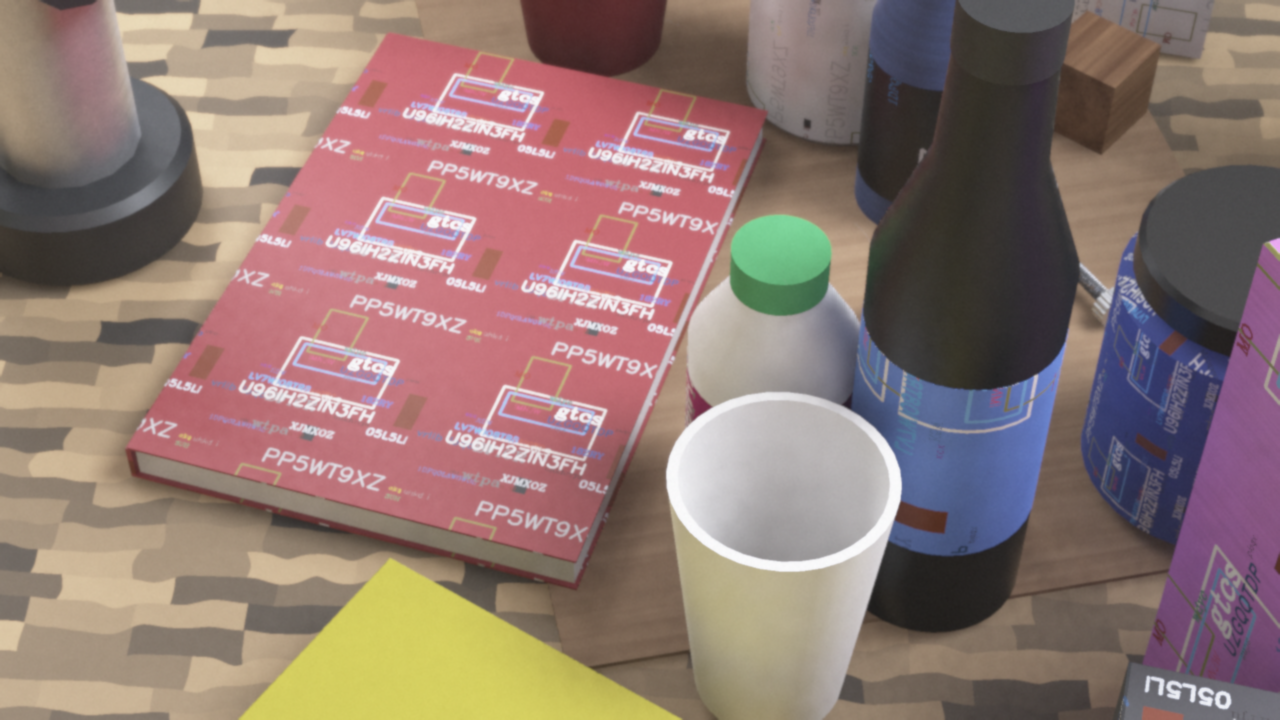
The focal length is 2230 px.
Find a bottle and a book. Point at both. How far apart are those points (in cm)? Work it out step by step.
Bottle: pixel (970, 321), depth: about 61.3 cm
Book: pixel (460, 309), depth: about 79.2 cm
Offset across the image: about 15.5 cm
Depth offset = 79.2 - 61.3 = 17.9 cm
Straight-line distance = sqrt(offset across the image^2 + depth offset^2) = sqrt(15.5^2 + 17.9^2) = 23.7 cm
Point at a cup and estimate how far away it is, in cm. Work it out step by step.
Pixel: (778, 509)
Opposite edges: (677, 556), (881, 556)
Size in the image = 881 - 677 = 204 px
Real size: about 5.8 cm
Distance = focal length * real size / size in the image = 2230 * 5.8 / 204 = 63.4 cm
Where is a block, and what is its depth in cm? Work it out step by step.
Pixel: (1103, 82)
Opposite edges: (1089, 148), (1119, 25)
Size in the image = sqrt((1119 - 1089)^2 + (148 - 25)^2) = 127 px
Real size: about 5.0 cm
Distance = focal length * real size / size in the image = 2230 * 5.0 / 127 = 87.8 cm
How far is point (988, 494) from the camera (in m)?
0.667
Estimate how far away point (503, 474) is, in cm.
74.0
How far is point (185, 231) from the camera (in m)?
0.836
